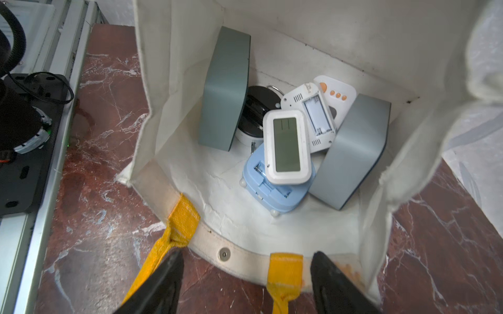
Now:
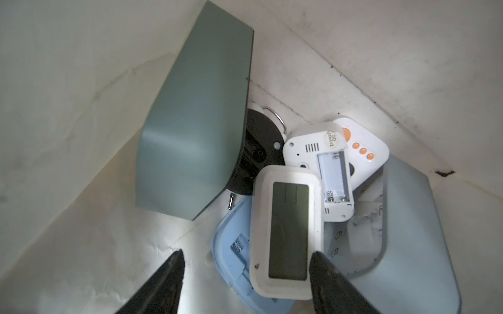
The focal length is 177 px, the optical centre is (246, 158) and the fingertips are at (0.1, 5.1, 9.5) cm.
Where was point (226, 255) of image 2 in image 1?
[252, 172]
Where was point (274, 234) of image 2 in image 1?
[277, 148]
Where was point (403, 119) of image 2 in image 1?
[363, 65]
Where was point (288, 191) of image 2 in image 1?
[283, 123]
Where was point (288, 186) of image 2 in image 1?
[283, 120]
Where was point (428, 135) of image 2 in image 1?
[383, 71]
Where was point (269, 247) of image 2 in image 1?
[275, 155]
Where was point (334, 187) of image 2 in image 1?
[322, 124]
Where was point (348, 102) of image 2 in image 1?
[324, 66]
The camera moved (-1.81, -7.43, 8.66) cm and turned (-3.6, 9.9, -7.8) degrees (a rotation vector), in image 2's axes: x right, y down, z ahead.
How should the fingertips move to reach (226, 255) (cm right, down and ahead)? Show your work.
Same point in image 1: (252, 172)
Lens distortion: small
With the camera's turn undone = (252, 172) rotated by (3.6, -9.9, 7.8) degrees = (220, 160)
Disparity in y = 160 - 255 = -95 px
Pixels from centre = 160 - 158 = 2 px
Depth = (focal length · move down - pixels from centre · move ahead) / disparity = (177 · (-7.43) - 2 · 8.66) / (-95) = (-1315.11 - 17.32) / (-95) = -1332.43 / (-95) = 14.0 cm
Right of the camera ≈ -1.6 cm
Down from the camera ≈ 7.2 cm
Offset = (right, down, depth) - fingertips = (-1.6, 7.2, 14.0) - (0.1, 5.1, 9.5) = (-1.7, 2.1, 4.5) cm
Would closing now pinch that exact spot? no
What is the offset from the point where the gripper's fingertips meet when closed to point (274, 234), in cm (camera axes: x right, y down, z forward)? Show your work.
Same point in image 1: (277, 148)
Lens distortion: small
With the camera's turn undone = (277, 148) rotated by (3.6, -9.9, 7.8) degrees = (248, 139)
Disparity in y = 139 - 234 = -95 px
Pixels from centre = 139 - 158 = -19 px
Depth = (focal length · move down - pixels from centre · move ahead) / disparity = (177 · (-7.43) - (-19) · 8.66) / (-95) = (-1315.11 - (-164.54)) / (-95) = -1150.57 / (-95) = 12.1 cm
Right of the camera ≈ 2.0 cm
Down from the camera ≈ 4.9 cm
Offset = (right, down, depth) - fingertips = (2.0, 4.9, 12.1) - (0.1, 5.1, 9.5) = (1.9, -0.2, 2.6) cm
Would closing now pinch that exact spot? no
